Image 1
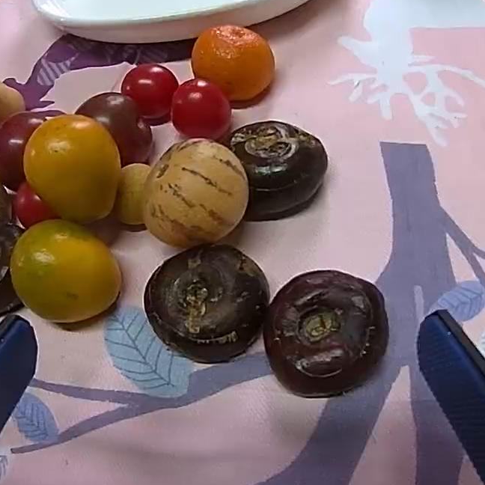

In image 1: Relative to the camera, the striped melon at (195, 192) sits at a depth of 15.4cm.
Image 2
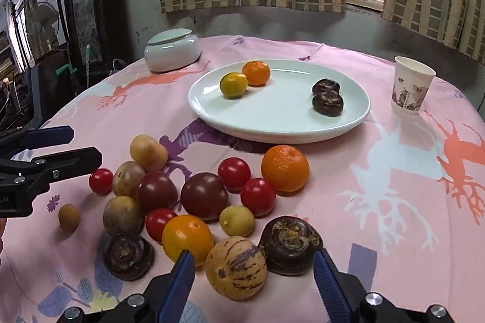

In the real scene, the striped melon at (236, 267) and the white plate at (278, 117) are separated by 21.8cm, point to point.
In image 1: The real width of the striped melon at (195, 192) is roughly 3.8cm.
